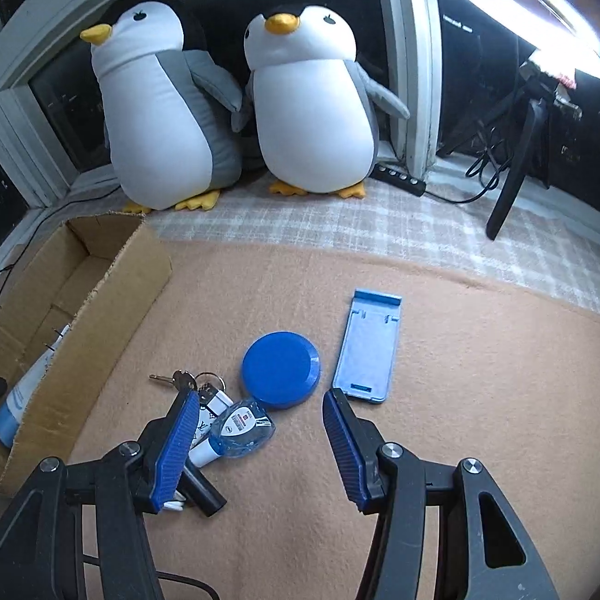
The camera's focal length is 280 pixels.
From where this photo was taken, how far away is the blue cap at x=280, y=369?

17.4 cm

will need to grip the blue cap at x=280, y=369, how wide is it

4.9 cm

